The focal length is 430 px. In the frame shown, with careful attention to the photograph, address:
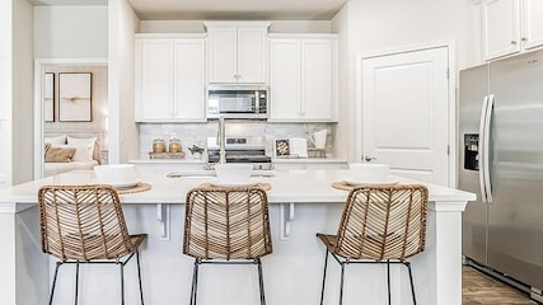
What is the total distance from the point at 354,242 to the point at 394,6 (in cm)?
316

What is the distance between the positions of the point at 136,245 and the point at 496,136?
8.94 ft

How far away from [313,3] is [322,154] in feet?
5.76

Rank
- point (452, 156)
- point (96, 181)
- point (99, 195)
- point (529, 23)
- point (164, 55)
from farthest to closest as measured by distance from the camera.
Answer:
1. point (164, 55)
2. point (452, 156)
3. point (529, 23)
4. point (96, 181)
5. point (99, 195)

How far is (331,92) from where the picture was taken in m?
5.11

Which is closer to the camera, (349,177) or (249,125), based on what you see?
(349,177)

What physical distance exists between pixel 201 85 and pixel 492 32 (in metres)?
2.87

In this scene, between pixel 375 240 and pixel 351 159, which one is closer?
pixel 375 240

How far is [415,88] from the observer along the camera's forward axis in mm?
4283

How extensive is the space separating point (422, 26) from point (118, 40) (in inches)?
116

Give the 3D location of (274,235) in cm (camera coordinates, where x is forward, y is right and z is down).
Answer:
(234, 1, 45)

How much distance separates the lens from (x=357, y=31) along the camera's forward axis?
460cm

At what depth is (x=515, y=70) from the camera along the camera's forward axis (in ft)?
10.5

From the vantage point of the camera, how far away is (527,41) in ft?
11.1

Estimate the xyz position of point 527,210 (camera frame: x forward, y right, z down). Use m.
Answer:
(3.13, 1.70, 0.38)

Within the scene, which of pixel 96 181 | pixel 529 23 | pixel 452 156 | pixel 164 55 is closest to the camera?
pixel 96 181

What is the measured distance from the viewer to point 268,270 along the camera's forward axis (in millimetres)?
2346

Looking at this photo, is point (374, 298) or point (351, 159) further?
point (351, 159)

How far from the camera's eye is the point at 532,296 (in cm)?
318

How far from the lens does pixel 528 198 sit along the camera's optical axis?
3.12 metres

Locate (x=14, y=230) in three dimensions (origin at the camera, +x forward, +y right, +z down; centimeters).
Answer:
(184, -118, 36)

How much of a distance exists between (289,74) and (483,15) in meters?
1.99

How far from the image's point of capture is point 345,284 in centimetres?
241
